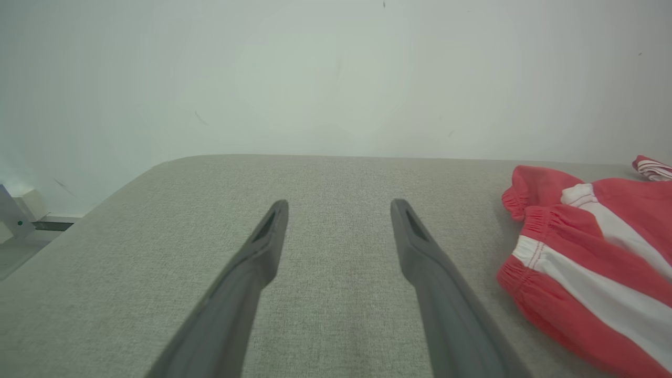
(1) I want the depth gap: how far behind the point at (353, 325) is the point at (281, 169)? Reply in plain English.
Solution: About 8.0 inches.
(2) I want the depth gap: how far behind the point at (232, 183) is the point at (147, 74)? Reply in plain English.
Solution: About 7.1 inches.
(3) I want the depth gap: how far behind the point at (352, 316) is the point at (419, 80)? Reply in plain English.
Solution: About 13.6 inches.
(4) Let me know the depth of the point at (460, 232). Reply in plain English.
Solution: It's 10.6 inches away.
